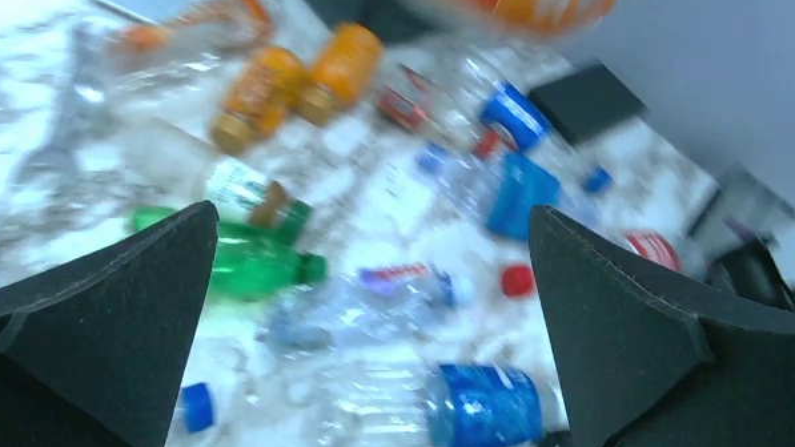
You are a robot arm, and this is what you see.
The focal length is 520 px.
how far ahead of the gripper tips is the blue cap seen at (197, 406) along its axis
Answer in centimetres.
around 0.8 cm

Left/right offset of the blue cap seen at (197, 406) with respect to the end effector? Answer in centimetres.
left by 12.4 cm

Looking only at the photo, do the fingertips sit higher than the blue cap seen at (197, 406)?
yes

